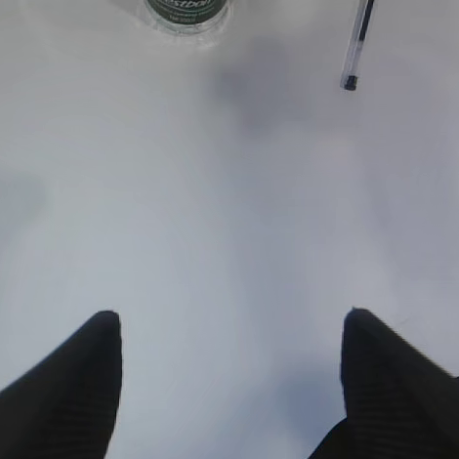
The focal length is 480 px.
gripper move toward the pen = 9 cm right, then 4 cm up, then 27 cm forward
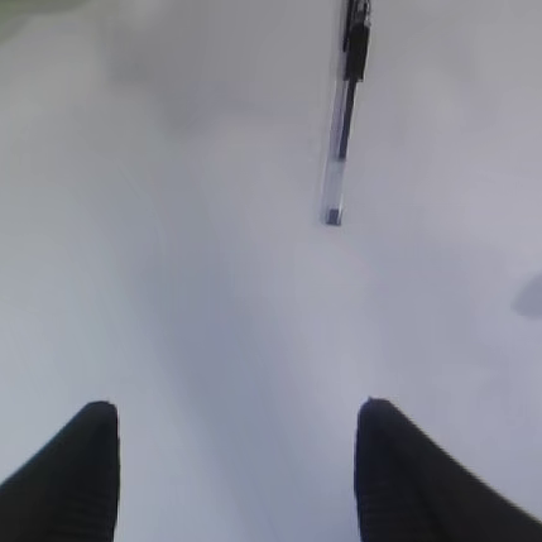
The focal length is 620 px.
gripper move toward the pen = 6 cm right, then 5 cm up, then 26 cm forward
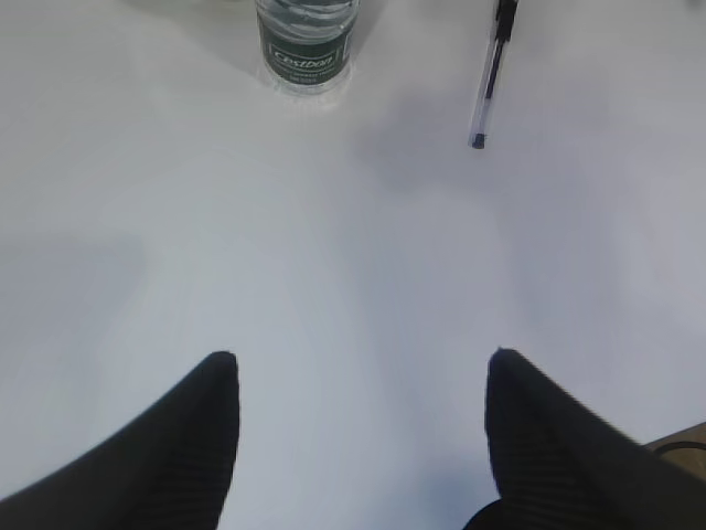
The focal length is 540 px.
gripper move toward the pen = 9 cm right, then 3 cm up, then 30 cm forward
